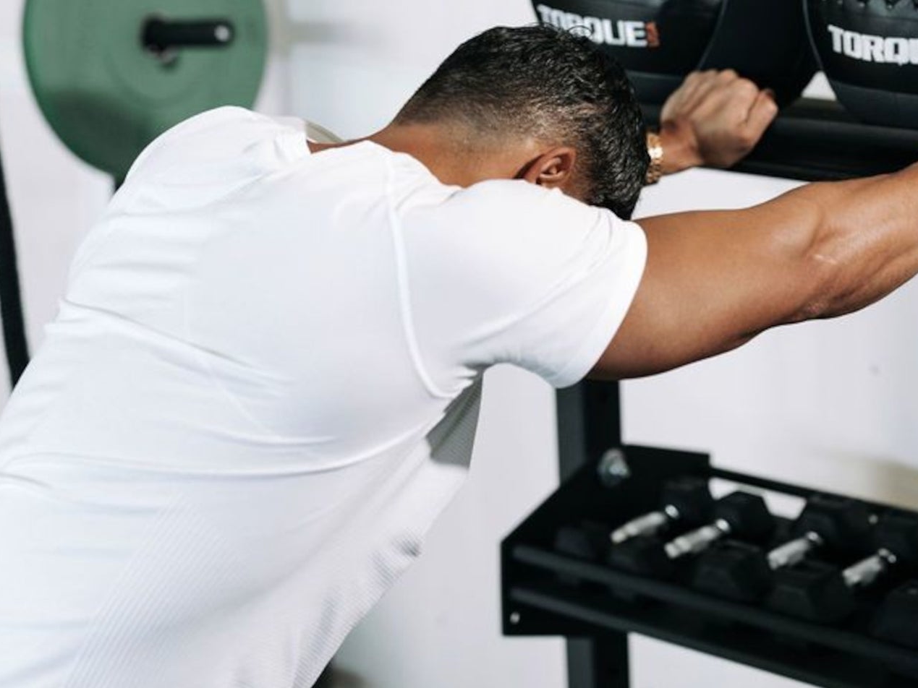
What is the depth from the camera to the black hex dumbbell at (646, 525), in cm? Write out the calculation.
Edges: (559, 552), (710, 488)
True span across the view ≈ 20.4 cm
Span in pixels = √((710 - 559)² + (552 - 488)²) = 164 px
Focal length ≈ 1600 px
Distance = focal length · true span / span in pixels = 1600 · 20.4 / 164 = 199.0 cm
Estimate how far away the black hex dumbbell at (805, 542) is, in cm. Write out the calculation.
Edges: (702, 591), (866, 507)
True span across the view ≈ 21.7 cm
Span in pixels = √((866 - 702)² + (591 - 507)²) = 184 px
Distance = focal length · true span / span in pixels = 1600 · 21.7 / 184 = 188.7 cm
